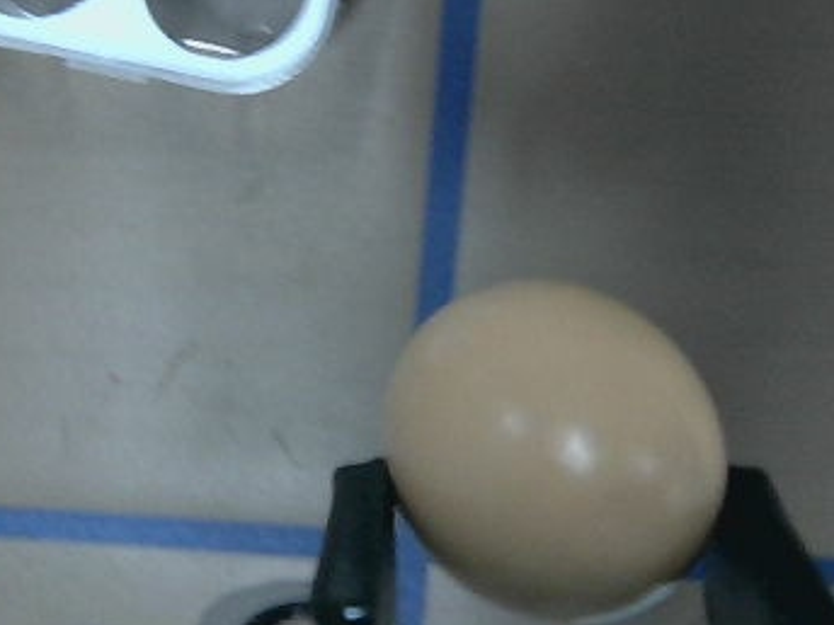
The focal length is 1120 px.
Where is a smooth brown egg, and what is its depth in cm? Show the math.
Pixel: (556, 442)
Endpoints: (502, 287), (610, 611)
Size in the image = sqrt((610 - 502)^2 + (611 - 287)^2) = 342 px
Real size ≈ 4.4 cm
Distance from the camera = focal length * real size / size in the image = 1120 * 4.4 / 342 = 14.4 cm
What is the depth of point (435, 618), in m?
0.319
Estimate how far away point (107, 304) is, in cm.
30.6
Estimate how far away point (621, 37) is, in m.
0.291
